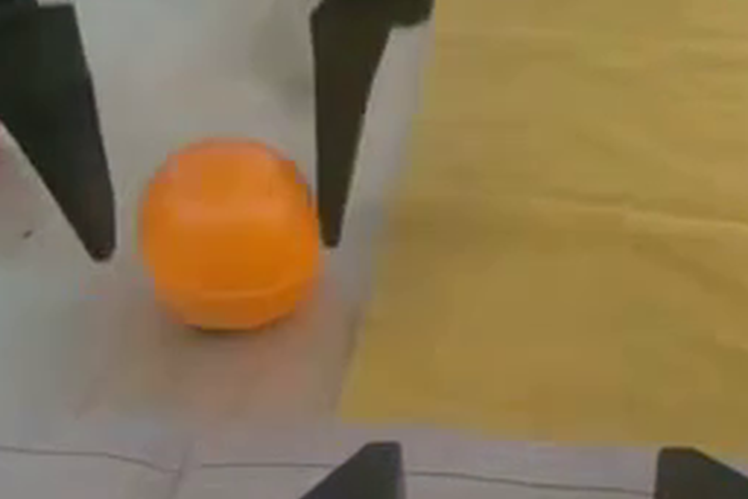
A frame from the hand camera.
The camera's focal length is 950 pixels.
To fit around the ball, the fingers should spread 4.9 centimetres.
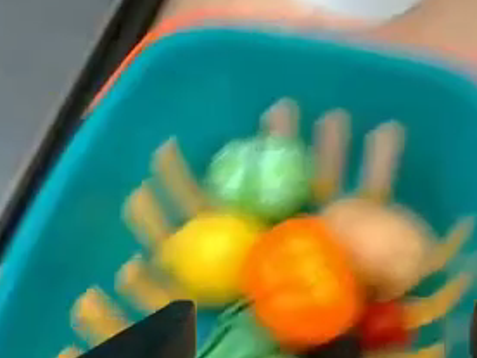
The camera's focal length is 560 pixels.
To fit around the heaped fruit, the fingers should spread 4.3 centimetres.
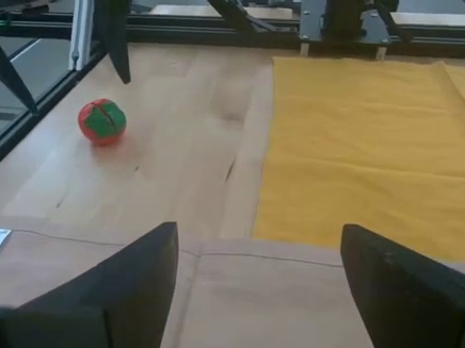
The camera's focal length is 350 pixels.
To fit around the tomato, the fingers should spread 4.4 centimetres.
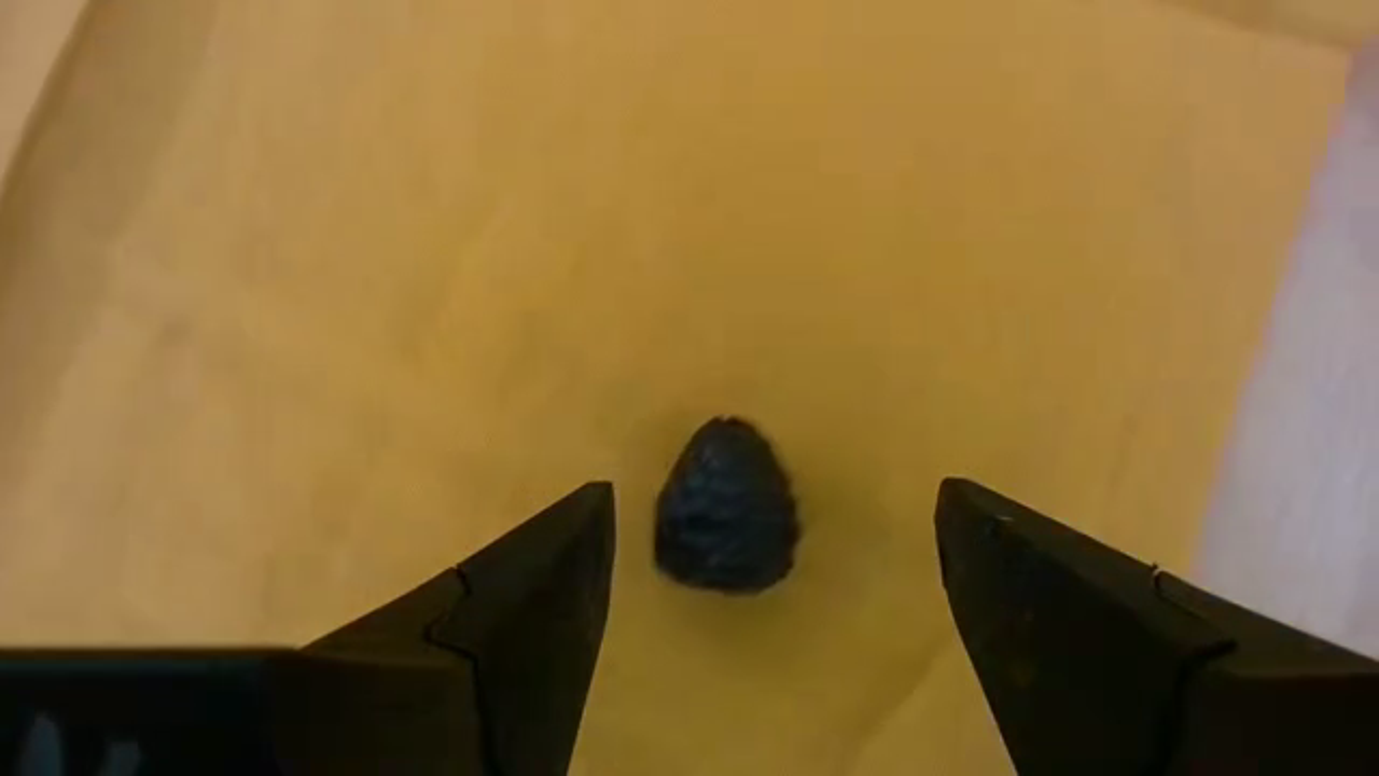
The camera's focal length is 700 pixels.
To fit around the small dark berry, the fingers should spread 2.2 centimetres.
